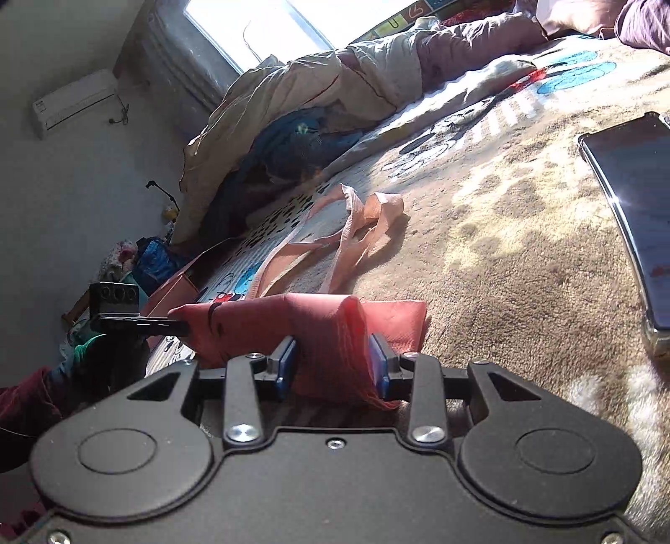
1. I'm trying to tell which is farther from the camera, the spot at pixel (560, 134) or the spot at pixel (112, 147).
the spot at pixel (112, 147)
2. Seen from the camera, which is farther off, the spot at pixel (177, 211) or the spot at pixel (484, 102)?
the spot at pixel (177, 211)
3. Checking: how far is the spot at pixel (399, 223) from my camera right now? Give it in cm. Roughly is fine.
26 cm
